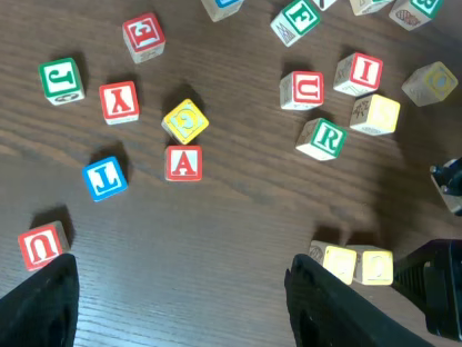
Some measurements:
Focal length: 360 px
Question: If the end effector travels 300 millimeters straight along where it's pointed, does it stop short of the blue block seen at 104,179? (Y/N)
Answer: N

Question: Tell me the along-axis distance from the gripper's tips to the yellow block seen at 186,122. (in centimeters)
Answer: 22.3 centimeters forward.

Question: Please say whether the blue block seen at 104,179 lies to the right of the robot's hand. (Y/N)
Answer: N

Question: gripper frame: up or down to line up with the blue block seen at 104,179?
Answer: Down.

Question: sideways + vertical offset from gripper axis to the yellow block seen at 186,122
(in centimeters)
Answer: 0.5 centimeters right, then 4.8 centimeters down.

